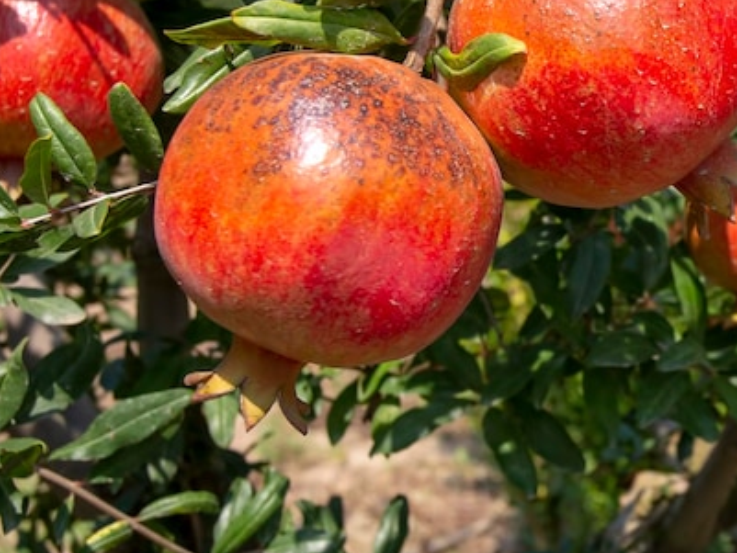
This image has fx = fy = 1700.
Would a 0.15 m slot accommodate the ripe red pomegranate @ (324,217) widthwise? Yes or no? yes
